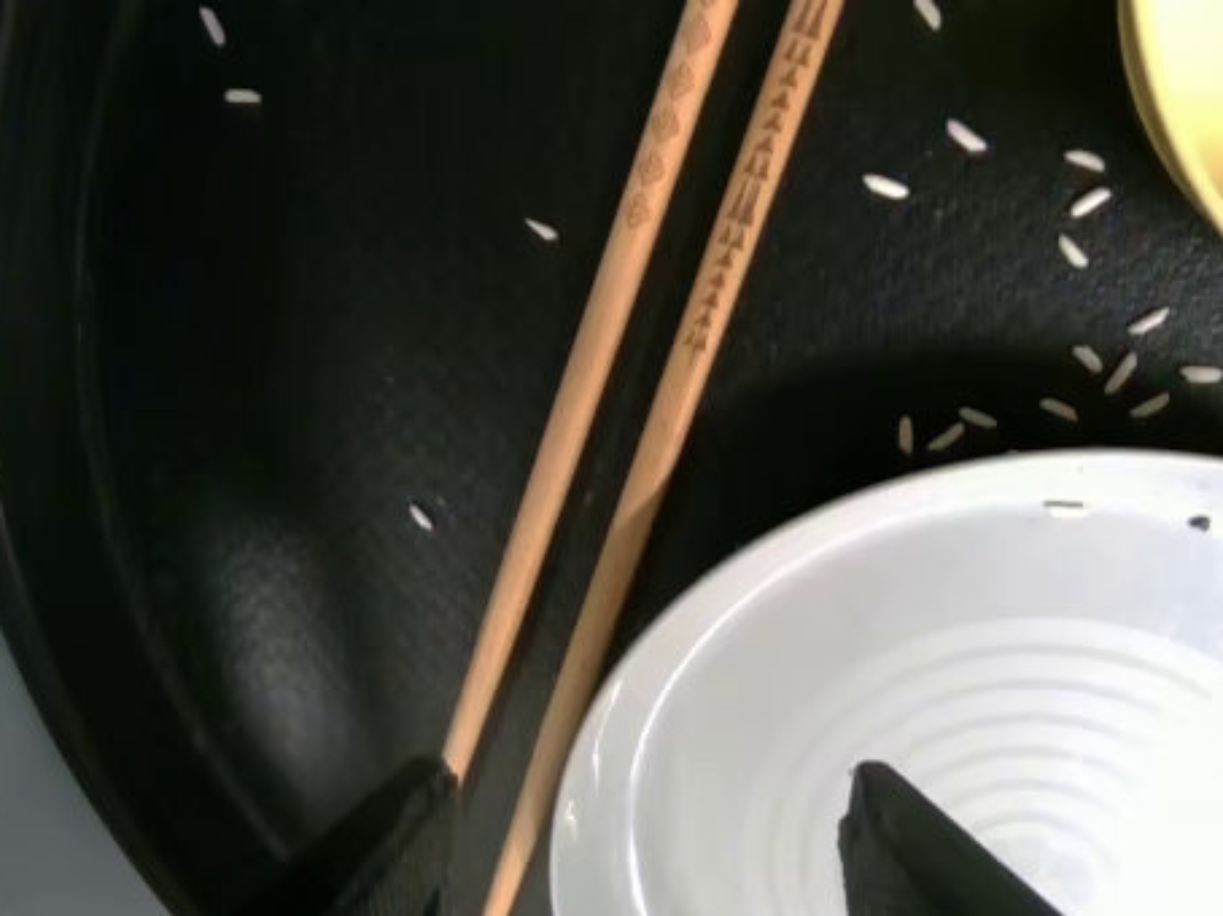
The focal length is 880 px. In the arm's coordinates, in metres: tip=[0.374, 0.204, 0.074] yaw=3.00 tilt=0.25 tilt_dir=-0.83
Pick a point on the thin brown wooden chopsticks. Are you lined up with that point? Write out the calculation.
Thin brown wooden chopsticks: pixel (567, 445)
Going straight down, the gripper lands at: (714, 591)
Error right in the image ≈ -0.030 m
Error up in the image ≈ 0.022 m
Image right, in the arm's axes = (cos(yaw), sin(yaw)) = (cos(3.00), sin(3.00)) = (-0.990, 0.141)
Image up, in the arm's axes = (-sin(yaw), cos(yaw)) = (-0.141, -0.990)
Move = error right × image right + error up × image up = -0.030 × (-0.990, 0.141) + 0.022 × (-0.141, -0.990) = (0.027, -0.026) m
Target = tip + move = (0.374, 0.204) + (0.027, -0.026) = (0.401, 0.178) m
Distance to move = √(0.027² + (-0.026)²) = 0.037 m
Lined up (within 0.02 m)? 0.037 ≥ 0.02, so no
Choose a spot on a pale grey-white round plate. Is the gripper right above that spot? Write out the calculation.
Pale grey-white round plate: pixel (1057, 728)
Going straight down, the gripper lands at: (714, 591)
Error right in the image ≈ 0.062 m
Error up in the image ≈ -0.027 m
Image right, in the arm's axes = (cos(yaw), sin(yaw)) = (cos(3.00), sin(3.00)) = (-0.990, 0.141)
Image up, in the arm's axes = (-sin(yaw), cos(yaw)) = (-0.141, -0.990)
Move = error right × image right + error up × image up = 0.062 × (-0.990, 0.141) + (-0.027) × (-0.141, -0.990) = (-0.058, 0.035) m
Target = tip + move = (0.374, 0.204) + (-0.058, 0.035) = (0.316, 0.239) m
Distance to move = √((-0.058)² + 0.035²) = 0.068 m
Lined up (within 0.02 m)? 0.068 ≥ 0.02, so no
